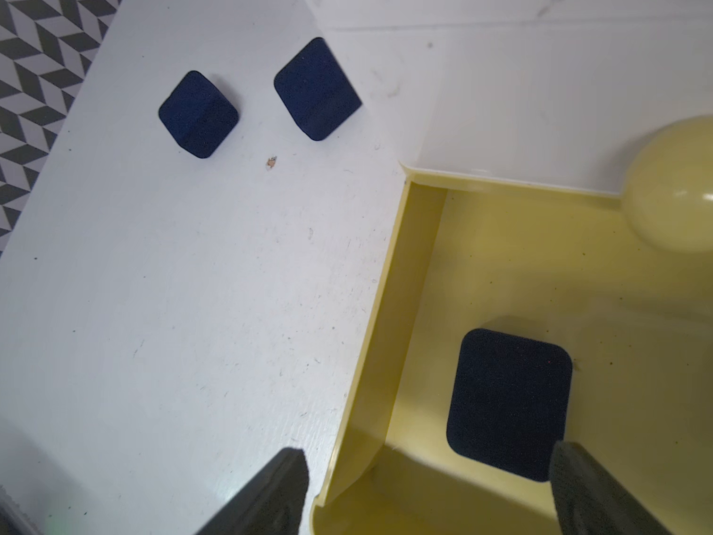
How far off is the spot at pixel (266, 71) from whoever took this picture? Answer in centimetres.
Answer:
around 30.2 cm
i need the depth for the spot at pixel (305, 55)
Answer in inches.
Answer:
around 10.2 in
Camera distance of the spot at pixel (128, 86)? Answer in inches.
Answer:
around 15.6 in
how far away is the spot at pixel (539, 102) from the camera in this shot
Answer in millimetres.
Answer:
around 74 mm
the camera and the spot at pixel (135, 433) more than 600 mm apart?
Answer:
no
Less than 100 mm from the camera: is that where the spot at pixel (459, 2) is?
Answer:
yes
